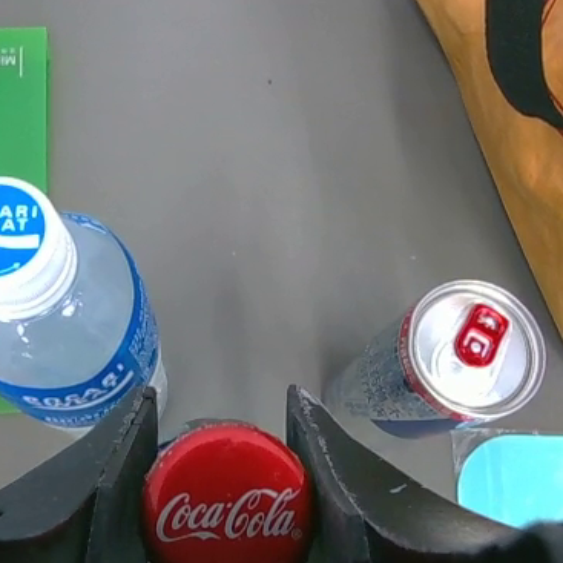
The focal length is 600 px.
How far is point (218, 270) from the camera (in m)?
0.36
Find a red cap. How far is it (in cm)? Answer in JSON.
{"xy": [229, 493], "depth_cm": 9.2}
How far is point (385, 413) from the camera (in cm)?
25.6
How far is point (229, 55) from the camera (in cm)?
40.5
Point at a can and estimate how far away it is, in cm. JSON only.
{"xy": [460, 361], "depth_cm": 21.5}
